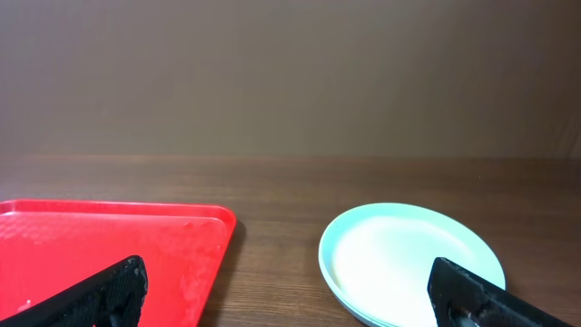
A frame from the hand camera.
How far does the plates seen at (409, 263) sit from point (310, 172)?
Answer: 26.0 cm.
Which is more close to camera, the plates seen at (409, 263) or point (372, 54)?
Answer: The plates seen at (409, 263).
Which one is closer up, point (262, 202) or point (467, 100)?
Answer: Point (262, 202).
Which is at a greater distance from the camera, point (203, 258) or point (329, 115)?
Answer: Point (329, 115).
Guess how far point (190, 131) is from the lens.
Answer: 63.2 cm.
